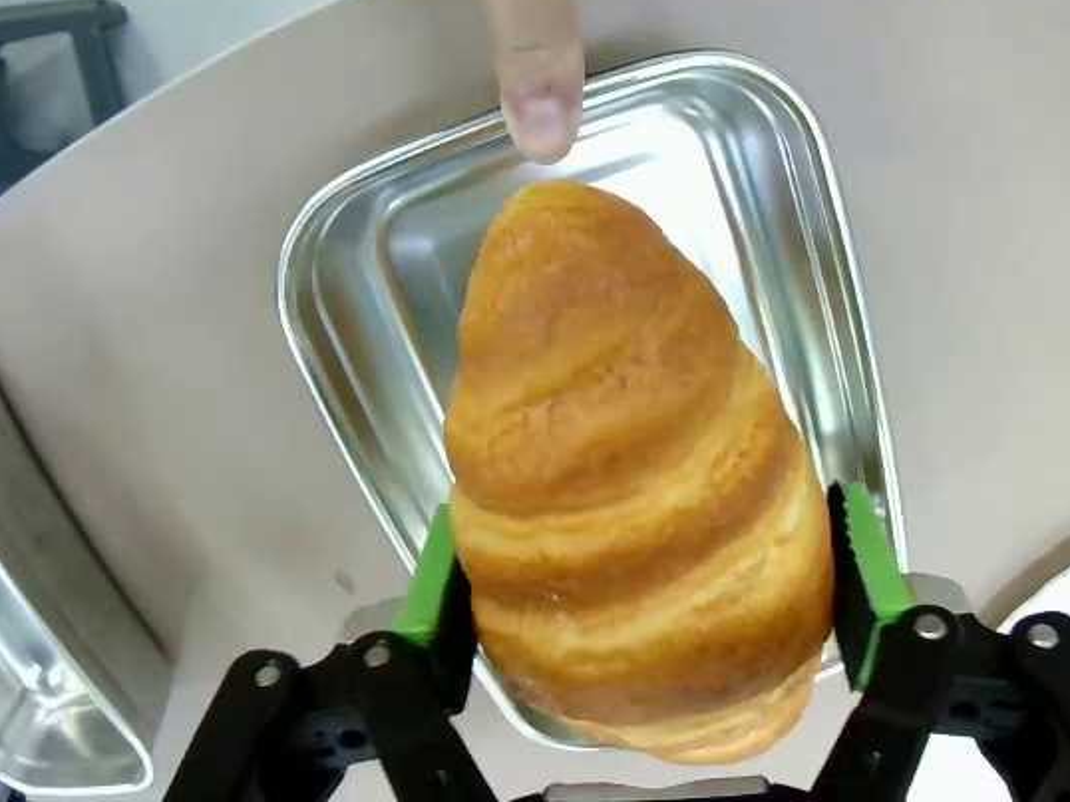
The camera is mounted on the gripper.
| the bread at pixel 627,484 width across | 5.9 centimeters |
